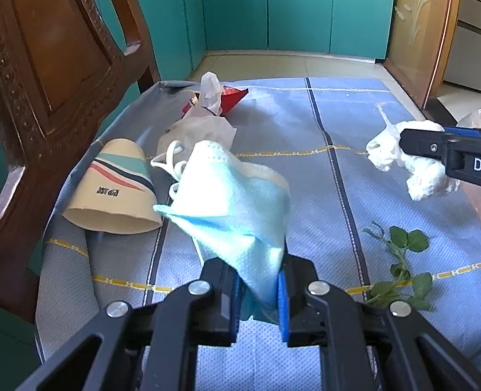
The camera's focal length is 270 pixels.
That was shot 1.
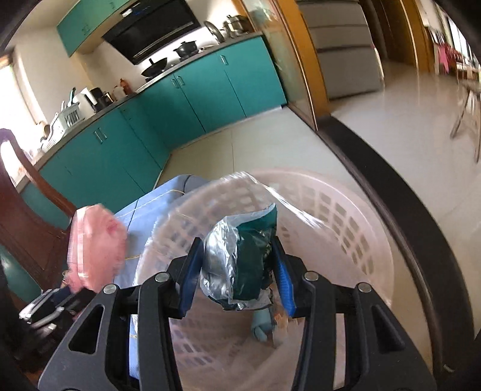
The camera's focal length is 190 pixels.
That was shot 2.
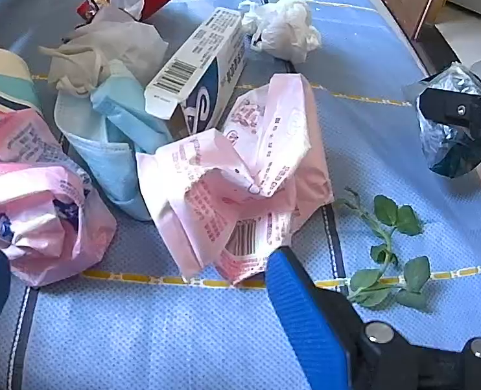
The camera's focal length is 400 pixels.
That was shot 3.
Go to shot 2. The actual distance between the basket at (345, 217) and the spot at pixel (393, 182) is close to 75.3 cm.
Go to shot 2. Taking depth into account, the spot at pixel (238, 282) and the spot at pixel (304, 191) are 16.4 cm apart.
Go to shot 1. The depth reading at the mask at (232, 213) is 9.5 cm.
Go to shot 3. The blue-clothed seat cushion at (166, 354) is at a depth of 18.0 cm.
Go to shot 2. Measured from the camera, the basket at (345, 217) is 18.0 cm away.
